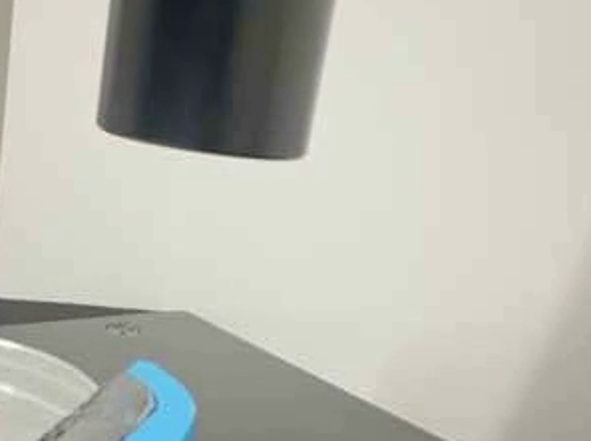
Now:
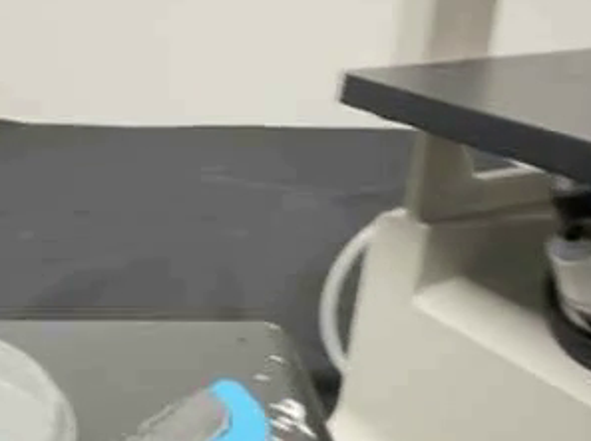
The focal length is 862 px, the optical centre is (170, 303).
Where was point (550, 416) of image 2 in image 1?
out of view
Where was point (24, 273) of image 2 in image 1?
out of view
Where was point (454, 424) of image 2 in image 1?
out of view
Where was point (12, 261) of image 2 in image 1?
out of view
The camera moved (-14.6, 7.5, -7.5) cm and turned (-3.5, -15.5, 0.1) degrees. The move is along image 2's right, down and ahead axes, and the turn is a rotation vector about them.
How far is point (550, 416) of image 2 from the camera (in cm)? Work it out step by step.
Match in image 1: out of view, so can't triangulate
Depth by eye ≈ 29.1 cm
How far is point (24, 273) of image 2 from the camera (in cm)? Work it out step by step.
Match in image 1: out of view, so can't triangulate
Depth by eye ≈ 59.1 cm
